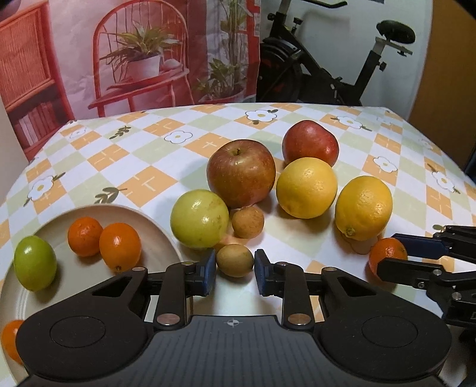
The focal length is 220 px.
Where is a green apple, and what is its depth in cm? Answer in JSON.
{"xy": [199, 216], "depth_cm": 16.3}
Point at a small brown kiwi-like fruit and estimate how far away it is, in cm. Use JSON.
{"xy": [235, 261], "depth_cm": 15.3}
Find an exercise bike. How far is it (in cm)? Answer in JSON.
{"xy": [281, 79], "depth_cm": 118.9}
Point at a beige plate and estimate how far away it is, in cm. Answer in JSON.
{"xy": [76, 274], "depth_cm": 15.6}
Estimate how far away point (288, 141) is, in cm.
23.7
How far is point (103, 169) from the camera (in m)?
0.271
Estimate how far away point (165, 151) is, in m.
0.298
